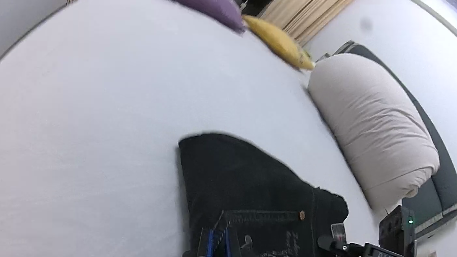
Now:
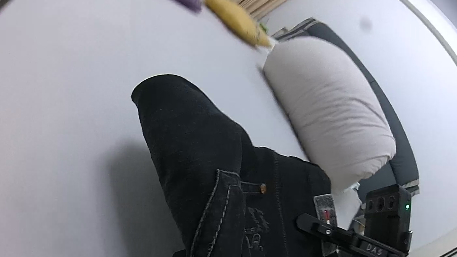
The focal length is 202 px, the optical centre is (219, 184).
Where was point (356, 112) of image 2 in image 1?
[397, 123]
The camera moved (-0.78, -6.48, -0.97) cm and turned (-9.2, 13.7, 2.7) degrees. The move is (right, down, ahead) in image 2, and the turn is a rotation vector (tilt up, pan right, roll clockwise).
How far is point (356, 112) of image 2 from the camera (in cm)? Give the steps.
In image 1: (397, 123)
Lens distortion: too large to triangulate
Estimated depth ≈ 58.6 cm
